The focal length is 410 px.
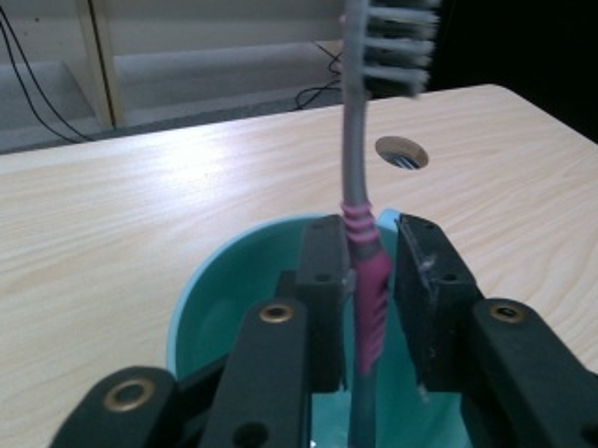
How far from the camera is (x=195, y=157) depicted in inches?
11.99

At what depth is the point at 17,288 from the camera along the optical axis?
0.684 feet

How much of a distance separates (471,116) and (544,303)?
247 millimetres

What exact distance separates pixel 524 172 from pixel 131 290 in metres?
0.342

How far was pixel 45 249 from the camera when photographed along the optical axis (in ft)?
0.746

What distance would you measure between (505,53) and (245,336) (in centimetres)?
125.7

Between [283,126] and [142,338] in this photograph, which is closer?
[142,338]

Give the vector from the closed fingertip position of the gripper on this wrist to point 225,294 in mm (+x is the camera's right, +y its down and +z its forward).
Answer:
(-41, 15, 12)

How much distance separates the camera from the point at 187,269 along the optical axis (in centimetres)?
23.1

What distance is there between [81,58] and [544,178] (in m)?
1.238

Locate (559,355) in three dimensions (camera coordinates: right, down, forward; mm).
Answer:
(39, 19, 57)

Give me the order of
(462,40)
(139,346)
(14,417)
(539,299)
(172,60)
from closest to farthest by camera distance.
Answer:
1. (14,417)
2. (139,346)
3. (539,299)
4. (462,40)
5. (172,60)

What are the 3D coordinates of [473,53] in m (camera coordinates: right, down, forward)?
(0.525, -0.514, 1.172)

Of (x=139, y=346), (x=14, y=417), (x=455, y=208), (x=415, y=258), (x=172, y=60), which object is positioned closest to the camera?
(x=415, y=258)

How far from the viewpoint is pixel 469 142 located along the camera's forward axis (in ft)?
1.267

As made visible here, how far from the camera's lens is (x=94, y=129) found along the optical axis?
4.337ft

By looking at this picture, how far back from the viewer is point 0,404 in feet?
0.562

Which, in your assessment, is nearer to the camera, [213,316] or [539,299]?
[213,316]

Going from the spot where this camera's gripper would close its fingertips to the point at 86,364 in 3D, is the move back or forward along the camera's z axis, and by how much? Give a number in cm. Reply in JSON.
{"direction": "forward", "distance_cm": 7.5}

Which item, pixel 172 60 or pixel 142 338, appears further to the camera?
pixel 172 60

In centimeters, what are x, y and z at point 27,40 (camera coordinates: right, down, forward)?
(-68.2, -46.5, 106.5)

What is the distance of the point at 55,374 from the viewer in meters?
0.182

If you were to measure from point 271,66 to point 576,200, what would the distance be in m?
1.694

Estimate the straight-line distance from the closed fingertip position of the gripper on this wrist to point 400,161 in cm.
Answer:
26.2

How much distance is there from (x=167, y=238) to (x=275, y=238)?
5.52 inches

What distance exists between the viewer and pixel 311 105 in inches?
66.88

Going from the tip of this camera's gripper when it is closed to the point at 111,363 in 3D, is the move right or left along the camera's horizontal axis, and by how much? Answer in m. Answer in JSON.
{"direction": "left", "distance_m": 0.104}
